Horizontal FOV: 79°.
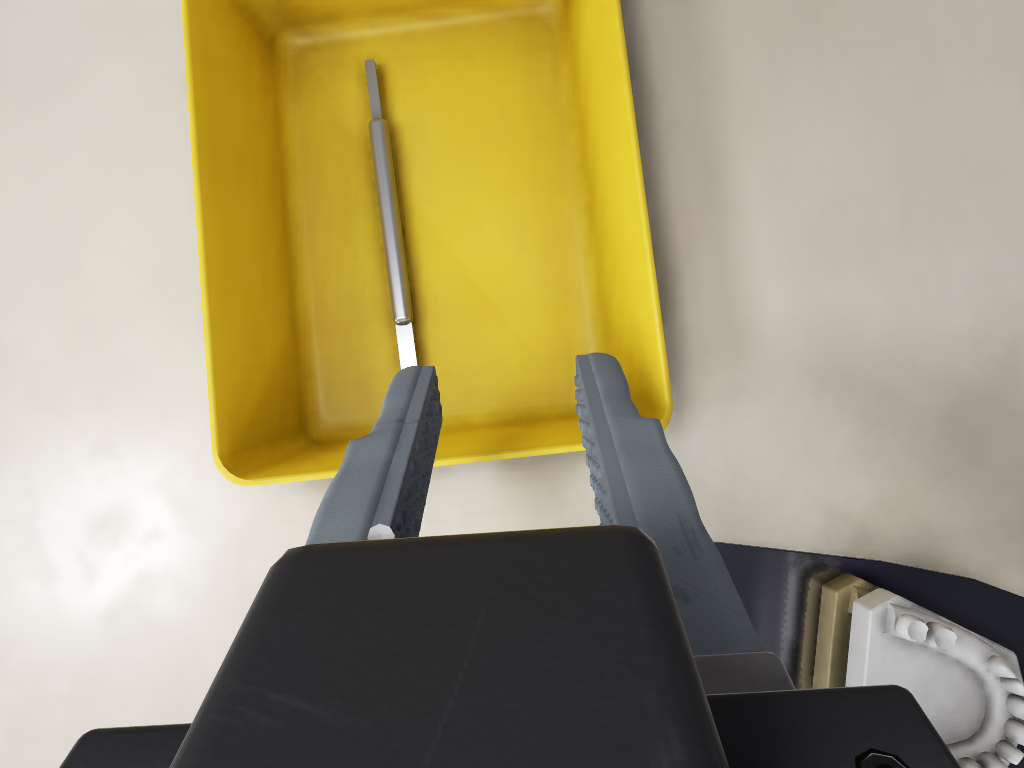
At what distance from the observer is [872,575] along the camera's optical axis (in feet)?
0.91

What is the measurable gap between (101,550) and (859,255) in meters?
0.38

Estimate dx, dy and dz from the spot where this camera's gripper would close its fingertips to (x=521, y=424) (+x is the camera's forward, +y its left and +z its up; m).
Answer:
(0.108, -0.005, -0.017)

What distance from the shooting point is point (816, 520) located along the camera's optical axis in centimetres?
28.2

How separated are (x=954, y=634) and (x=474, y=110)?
0.966ft

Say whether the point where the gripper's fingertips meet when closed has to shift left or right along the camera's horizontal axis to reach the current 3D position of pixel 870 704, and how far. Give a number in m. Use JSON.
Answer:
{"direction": "right", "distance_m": 0.034}

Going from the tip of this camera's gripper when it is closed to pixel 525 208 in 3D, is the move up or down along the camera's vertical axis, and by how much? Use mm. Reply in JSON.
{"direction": "up", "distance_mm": 84}

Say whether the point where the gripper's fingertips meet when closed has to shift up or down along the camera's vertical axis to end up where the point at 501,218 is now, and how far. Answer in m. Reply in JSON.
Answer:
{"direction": "up", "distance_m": 0.080}

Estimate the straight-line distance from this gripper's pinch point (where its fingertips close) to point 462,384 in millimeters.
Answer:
123

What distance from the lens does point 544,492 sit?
287 millimetres

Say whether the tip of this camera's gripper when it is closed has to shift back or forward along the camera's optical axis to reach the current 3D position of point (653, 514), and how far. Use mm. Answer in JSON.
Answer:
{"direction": "back", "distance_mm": 68}

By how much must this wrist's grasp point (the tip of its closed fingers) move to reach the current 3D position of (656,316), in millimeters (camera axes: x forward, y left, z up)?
(58, -54, 26)

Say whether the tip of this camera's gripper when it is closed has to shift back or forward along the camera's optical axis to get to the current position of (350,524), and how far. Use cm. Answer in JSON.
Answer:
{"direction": "back", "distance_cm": 6.5}

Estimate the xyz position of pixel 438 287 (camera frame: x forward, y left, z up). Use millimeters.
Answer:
(294, 35, 46)

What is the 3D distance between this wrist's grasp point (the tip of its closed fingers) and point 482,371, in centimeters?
12.2

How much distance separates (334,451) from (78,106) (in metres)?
0.22

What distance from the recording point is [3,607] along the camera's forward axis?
0.29 metres

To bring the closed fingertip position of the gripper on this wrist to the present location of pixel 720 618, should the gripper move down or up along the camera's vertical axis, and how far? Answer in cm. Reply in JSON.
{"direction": "down", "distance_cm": 2.9}

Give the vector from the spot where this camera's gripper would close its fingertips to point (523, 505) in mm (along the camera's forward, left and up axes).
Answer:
(118, -7, -55)

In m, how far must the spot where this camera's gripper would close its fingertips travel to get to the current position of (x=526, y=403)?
0.12
